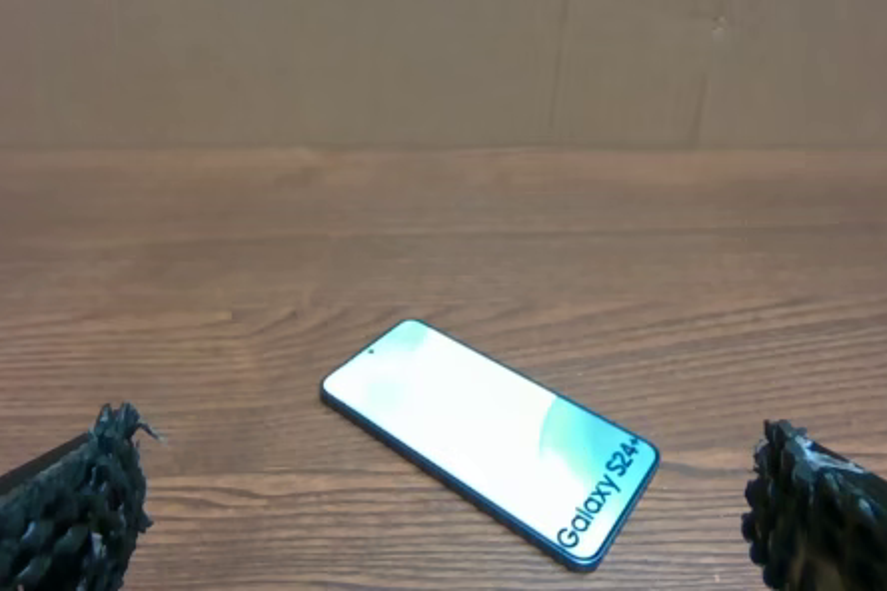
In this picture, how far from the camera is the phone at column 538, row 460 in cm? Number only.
29.4

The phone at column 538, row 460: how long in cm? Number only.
15.6

